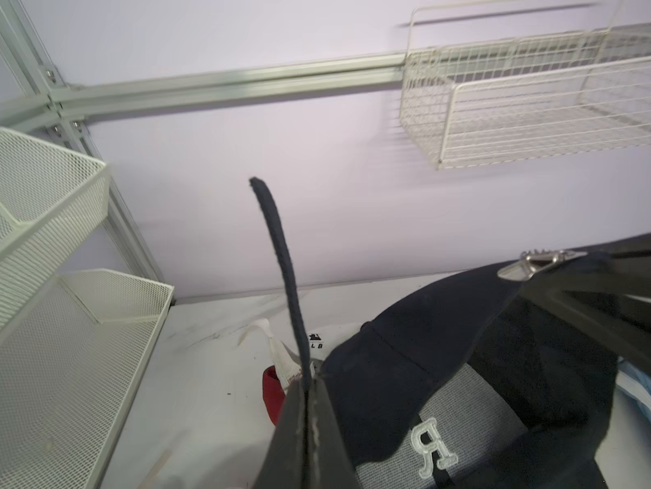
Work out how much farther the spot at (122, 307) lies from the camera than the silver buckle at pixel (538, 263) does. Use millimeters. About 228 millimetres.
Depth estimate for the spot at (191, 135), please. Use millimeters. About 415 millimetres.
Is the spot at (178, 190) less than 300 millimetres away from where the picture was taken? No.
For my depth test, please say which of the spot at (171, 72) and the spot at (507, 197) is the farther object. The spot at (507, 197).
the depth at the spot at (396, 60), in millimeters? About 371 millimetres.
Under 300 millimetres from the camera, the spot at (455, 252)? No.
